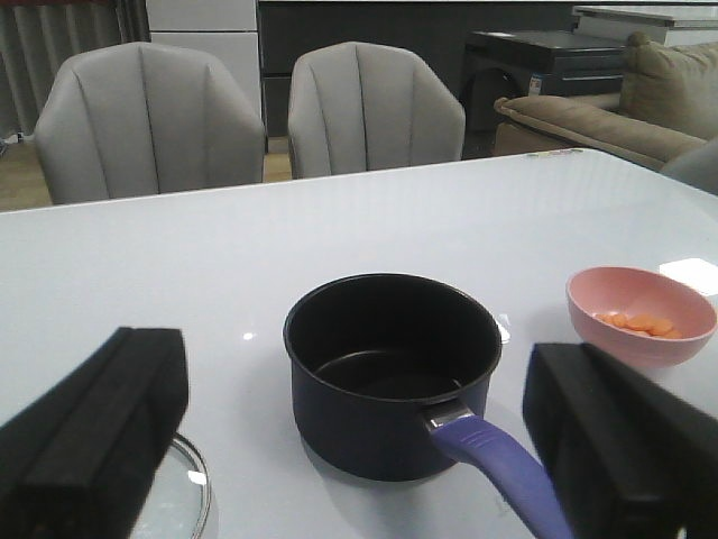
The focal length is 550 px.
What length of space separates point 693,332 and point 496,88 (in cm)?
187.3

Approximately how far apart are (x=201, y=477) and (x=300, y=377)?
0.10 metres

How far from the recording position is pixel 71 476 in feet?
0.23

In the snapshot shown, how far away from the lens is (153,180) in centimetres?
131.9

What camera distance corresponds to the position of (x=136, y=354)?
0.10 metres

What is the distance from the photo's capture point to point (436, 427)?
0.35 meters

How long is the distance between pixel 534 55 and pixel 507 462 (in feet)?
6.65

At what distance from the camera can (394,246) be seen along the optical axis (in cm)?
75.4

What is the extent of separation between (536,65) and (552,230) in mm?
1449

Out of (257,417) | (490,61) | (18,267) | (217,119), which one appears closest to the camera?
(257,417)

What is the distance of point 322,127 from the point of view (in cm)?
136.8

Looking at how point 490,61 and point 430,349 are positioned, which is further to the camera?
point 490,61

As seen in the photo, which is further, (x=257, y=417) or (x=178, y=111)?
(x=178, y=111)

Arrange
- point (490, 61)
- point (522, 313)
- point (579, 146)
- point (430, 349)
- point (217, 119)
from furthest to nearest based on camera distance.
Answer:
point (490, 61)
point (579, 146)
point (217, 119)
point (522, 313)
point (430, 349)

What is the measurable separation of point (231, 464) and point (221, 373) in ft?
0.35

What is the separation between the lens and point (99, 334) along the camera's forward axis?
564mm

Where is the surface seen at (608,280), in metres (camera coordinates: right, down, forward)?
(0.259, 0.037, 0.577)

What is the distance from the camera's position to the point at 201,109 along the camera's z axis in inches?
50.77

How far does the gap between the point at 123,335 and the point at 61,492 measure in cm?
3.9

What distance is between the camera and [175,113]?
1.29 m

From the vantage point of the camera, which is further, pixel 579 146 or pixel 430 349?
pixel 579 146

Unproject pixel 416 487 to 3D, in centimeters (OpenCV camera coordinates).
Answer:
(4.1, 17.7, 40.3)

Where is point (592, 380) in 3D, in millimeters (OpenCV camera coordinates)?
(40, 23, 95)
